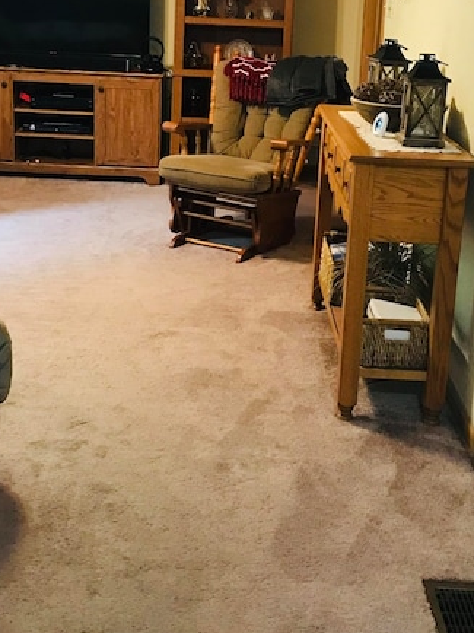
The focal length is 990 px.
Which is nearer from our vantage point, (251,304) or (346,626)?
(346,626)

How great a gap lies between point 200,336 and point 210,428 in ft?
2.62

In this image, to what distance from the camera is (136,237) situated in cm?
526

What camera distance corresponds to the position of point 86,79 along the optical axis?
20.9 ft

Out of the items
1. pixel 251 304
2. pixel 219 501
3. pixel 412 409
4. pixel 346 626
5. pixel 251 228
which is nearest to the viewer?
pixel 346 626

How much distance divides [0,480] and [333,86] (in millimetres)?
3103

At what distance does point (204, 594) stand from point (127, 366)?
1.36 metres

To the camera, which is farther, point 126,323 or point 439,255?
point 126,323

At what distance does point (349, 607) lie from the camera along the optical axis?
2367 mm

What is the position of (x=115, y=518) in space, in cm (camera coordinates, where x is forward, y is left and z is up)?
(267, 32, -52)

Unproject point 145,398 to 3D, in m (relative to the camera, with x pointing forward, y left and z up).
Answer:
(3.37, 0.31, -0.27)

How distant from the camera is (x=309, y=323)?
4144 millimetres

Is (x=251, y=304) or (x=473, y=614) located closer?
(x=473, y=614)

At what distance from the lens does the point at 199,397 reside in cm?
340

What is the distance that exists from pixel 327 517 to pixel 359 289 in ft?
2.57

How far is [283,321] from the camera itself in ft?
13.6

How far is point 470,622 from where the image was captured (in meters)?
2.34

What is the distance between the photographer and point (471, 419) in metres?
3.20

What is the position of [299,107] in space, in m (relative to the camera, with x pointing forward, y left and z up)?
(5.30, -0.34, 1.14)

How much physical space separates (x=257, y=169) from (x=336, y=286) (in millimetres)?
1354

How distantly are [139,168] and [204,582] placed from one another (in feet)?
14.6

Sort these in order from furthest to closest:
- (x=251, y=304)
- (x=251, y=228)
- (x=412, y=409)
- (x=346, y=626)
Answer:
(x=251, y=228)
(x=251, y=304)
(x=412, y=409)
(x=346, y=626)

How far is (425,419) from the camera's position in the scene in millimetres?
3346
